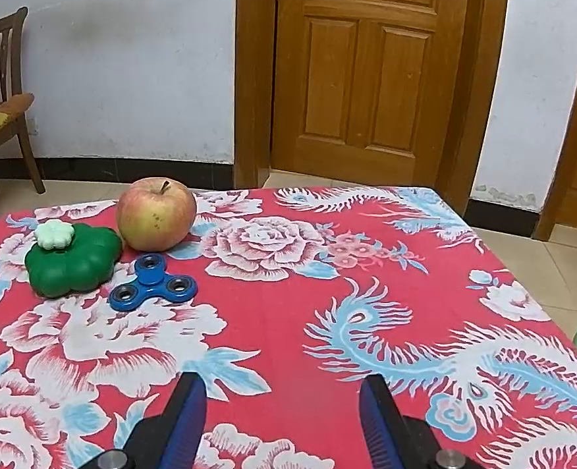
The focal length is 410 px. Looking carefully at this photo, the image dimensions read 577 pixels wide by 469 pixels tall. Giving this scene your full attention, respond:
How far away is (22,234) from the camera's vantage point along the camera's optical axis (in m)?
0.393

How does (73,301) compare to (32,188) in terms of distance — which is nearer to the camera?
(73,301)

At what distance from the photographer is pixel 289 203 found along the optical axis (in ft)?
1.515

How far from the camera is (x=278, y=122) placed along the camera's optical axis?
183.3 centimetres

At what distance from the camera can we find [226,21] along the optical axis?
137.5 centimetres

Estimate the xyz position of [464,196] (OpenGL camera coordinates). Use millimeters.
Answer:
(718, 168, -1553)

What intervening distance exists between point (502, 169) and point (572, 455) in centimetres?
150.9

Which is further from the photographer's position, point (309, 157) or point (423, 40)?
point (309, 157)

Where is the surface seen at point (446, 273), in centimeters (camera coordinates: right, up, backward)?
(14.8, -3.4, -35.7)

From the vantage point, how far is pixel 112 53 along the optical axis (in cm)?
148.9

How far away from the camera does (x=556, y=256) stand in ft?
4.806

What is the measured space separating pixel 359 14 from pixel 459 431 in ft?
5.497

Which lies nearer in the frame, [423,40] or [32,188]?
[423,40]

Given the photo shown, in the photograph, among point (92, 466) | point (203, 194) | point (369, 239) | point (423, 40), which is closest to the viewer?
point (92, 466)

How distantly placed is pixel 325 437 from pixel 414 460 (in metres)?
0.155

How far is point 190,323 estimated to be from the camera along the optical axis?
28.9 centimetres

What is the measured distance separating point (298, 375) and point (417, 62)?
1616 mm

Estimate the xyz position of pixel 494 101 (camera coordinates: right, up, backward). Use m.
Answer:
(0.771, 0.523, -1.337)

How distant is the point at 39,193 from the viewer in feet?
5.681

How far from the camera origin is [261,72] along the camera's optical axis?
1561mm

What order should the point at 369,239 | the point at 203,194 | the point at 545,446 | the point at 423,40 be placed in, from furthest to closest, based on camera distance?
the point at 423,40
the point at 203,194
the point at 369,239
the point at 545,446

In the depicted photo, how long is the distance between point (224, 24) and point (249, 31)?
102 mm

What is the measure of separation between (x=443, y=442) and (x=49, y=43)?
6.607 ft
